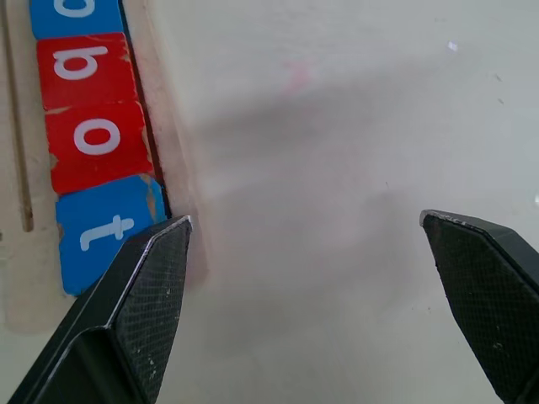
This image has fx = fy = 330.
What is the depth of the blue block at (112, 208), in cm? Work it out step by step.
Actual span ≈ 3.4 cm
Edge pixels: (60, 255), (148, 177)
Apparent span = √((148 − 60)² + (255 − 177)²) = 118 px
Depth = focal length × actual span ÷ apparent span = 330 × 3.4 ÷ 118 = 9.5 cm
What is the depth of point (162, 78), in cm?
12.8
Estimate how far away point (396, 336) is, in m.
0.113
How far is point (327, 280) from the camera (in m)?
0.120
